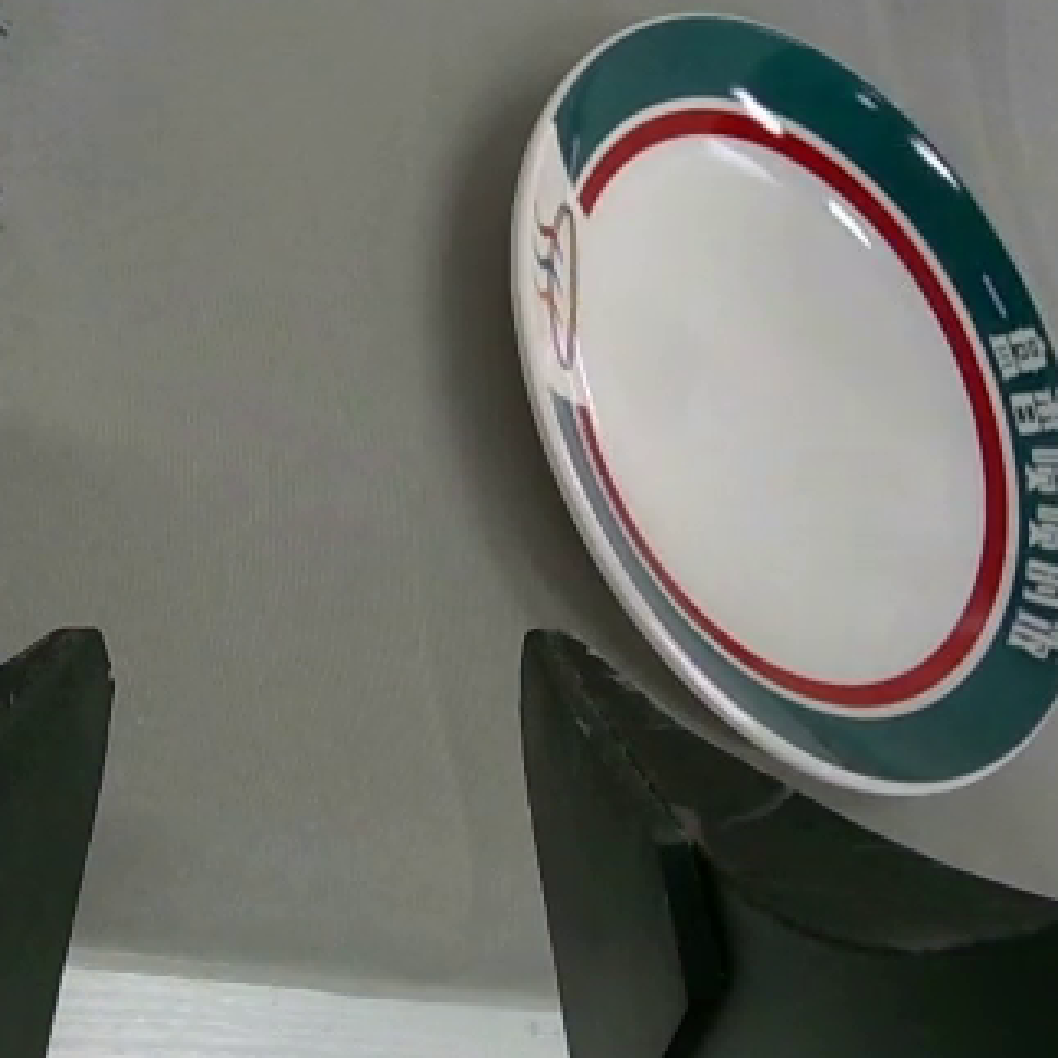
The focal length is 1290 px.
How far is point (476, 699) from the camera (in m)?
0.255
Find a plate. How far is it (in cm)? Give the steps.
Pixel: (807, 420)
Endpoints: (617, 36), (985, 771)
Apparent span = sqrt((985 - 617)^2 + (771 - 36)^2) = 822 px
Actual span ≈ 19.6 cm
Depth = focal length * actual span / apparent span = 1290 * 19.6 / 822 = 30.8 cm
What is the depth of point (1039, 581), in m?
0.344
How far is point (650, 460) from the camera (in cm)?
29.4
